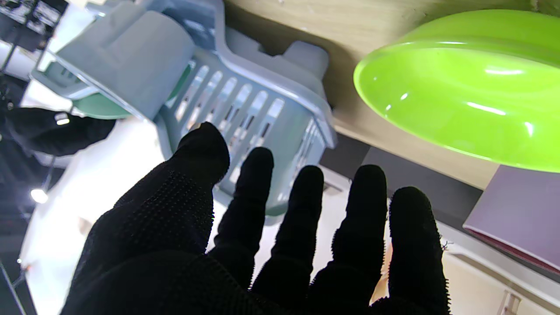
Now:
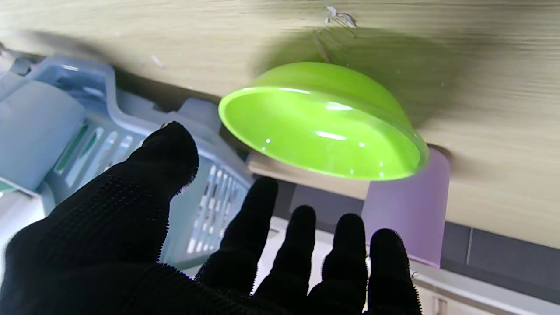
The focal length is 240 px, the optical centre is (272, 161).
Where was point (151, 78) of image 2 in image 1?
[261, 14]
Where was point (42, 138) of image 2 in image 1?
[159, 71]
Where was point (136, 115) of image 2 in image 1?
[243, 56]
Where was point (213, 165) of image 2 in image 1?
[311, 119]
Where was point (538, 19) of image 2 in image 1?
out of view
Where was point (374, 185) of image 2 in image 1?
[506, 171]
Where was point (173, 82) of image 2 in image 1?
[284, 20]
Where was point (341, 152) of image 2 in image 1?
[478, 127]
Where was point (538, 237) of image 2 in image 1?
out of view
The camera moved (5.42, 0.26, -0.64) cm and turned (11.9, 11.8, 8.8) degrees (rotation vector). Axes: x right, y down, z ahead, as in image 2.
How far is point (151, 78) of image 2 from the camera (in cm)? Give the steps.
In image 1: (261, 14)
Lens distortion: small
With the camera's turn undone = (261, 14) rotated by (-11.9, -11.8, -8.8) degrees = (196, 78)
Shift in x = 196 - 151 = 45 px
Pixels from centre = 196 - 272 = -76 px
Depth = (focal length · move right - pixels from centre · move ahead) / shift = (240 · 5.42 - (-76) · (-0.64)) / 45 = (1300.8 - 48.64) / 45 = 1252.16 / 45 = 27.8 cm
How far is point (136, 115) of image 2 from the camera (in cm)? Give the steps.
In image 1: (243, 56)
Lens distortion: small
With the camera's turn undone = (243, 56) rotated by (-11.9, -11.8, -8.8) degrees = (182, 117)
Shift in x = 182 - 136 = 46 px
Pixels from centre = 182 - 272 = -90 px
Depth = (focal length · move right - pixels from centre · move ahead) / shift = (240 · 5.42 - (-90) · (-0.64)) / 46 = (1300.8 - 57.6) / 46 = 1243.2 / 46 = 27.0 cm
